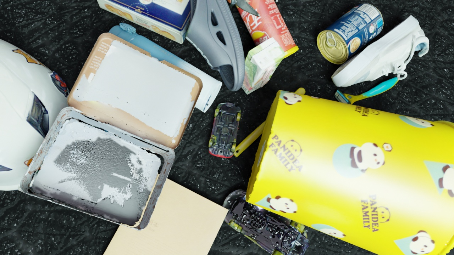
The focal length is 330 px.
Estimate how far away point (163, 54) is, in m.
0.556
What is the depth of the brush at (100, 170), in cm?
54.3
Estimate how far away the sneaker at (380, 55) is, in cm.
64.0
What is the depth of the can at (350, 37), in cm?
64.9
